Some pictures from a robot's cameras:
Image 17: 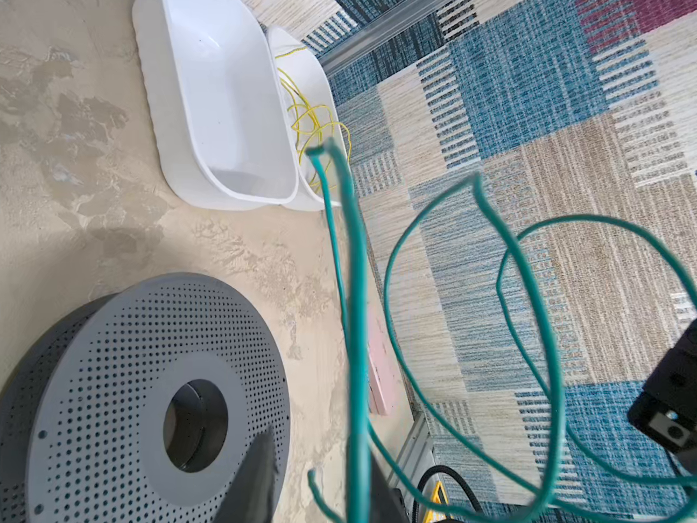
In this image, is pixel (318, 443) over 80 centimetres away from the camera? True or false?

false

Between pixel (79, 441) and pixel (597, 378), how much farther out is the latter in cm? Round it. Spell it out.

forty-nine centimetres

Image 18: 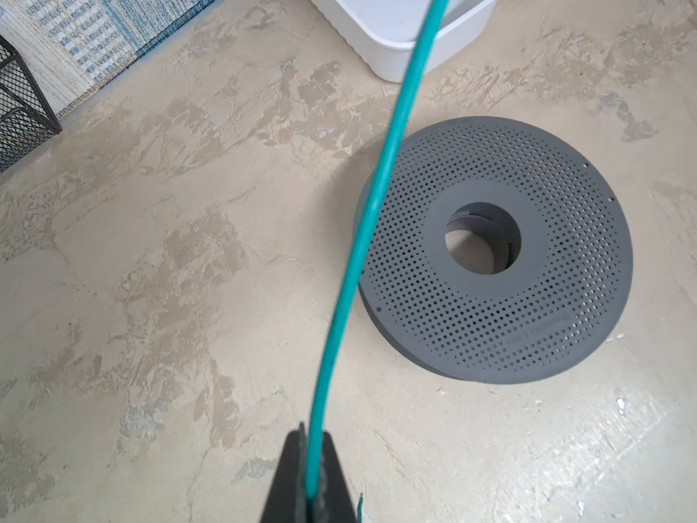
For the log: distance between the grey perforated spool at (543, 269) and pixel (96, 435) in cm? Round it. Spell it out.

forty-one centimetres

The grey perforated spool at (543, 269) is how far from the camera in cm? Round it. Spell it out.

twenty-eight centimetres

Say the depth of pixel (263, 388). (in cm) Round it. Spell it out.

thirty-three centimetres

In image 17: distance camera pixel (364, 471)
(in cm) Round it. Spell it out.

eight centimetres

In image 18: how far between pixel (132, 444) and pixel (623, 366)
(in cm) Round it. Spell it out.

forty-three centimetres

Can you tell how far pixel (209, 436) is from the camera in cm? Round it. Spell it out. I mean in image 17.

twenty-seven centimetres

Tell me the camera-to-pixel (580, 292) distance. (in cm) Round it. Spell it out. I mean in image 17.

sixty-six centimetres

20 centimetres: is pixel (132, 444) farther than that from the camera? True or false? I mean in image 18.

true

